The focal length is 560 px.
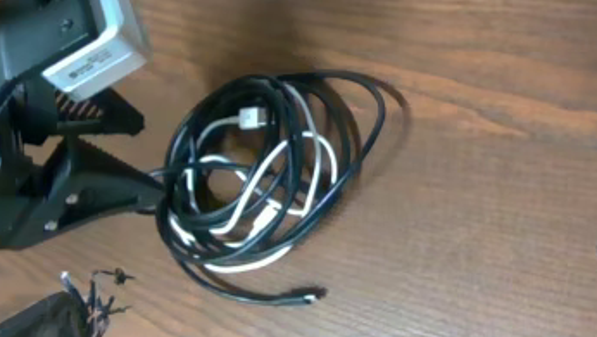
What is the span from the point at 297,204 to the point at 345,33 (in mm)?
126

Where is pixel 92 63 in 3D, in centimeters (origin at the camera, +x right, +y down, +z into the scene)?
(-9.1, -4.7, 25.5)

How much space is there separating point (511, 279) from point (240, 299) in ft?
0.566

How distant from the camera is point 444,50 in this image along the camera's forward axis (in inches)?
14.02

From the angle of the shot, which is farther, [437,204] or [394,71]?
[394,71]

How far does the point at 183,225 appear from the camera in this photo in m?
0.391

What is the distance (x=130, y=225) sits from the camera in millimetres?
441

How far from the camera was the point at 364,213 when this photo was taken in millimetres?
355

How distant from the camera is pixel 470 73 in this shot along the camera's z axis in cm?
34.4

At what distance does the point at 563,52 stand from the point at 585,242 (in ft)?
0.371

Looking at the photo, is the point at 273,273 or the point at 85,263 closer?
the point at 273,273

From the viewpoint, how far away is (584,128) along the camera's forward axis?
0.306m

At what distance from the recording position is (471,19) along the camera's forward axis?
0.352 m

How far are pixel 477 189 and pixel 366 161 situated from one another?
7.4 cm

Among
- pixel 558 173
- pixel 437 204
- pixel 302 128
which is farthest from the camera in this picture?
pixel 302 128

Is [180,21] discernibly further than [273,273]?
Yes

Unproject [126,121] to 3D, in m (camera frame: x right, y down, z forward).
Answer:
(-0.102, -0.028, 0.344)

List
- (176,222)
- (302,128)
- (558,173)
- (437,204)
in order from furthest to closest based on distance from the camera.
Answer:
1. (176,222)
2. (302,128)
3. (437,204)
4. (558,173)

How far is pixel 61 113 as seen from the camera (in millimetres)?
303

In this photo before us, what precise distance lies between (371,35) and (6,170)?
241mm

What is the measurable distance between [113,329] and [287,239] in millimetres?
162

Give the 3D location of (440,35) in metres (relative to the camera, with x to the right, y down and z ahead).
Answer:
(0.094, -0.088, 0.360)

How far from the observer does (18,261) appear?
0.488 m
